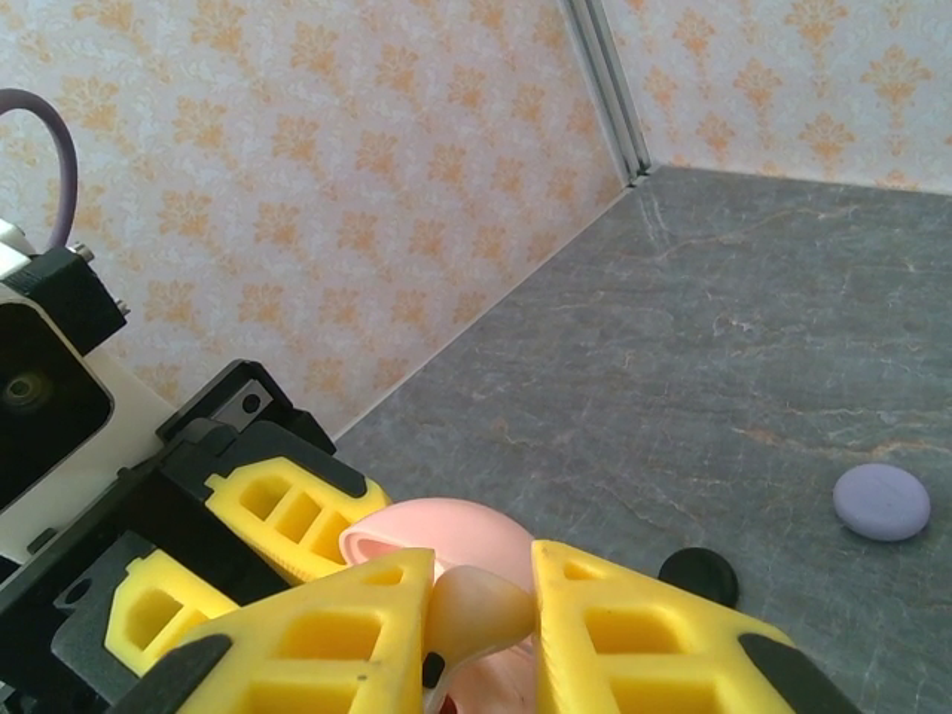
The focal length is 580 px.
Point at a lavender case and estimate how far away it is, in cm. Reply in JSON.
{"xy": [881, 499], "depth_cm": 34.8}
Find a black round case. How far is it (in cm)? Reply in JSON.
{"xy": [699, 571], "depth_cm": 36.7}
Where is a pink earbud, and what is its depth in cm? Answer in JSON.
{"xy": [479, 613], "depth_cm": 8.8}
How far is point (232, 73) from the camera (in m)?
0.586
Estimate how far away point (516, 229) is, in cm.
82.3
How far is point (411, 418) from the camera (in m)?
0.653
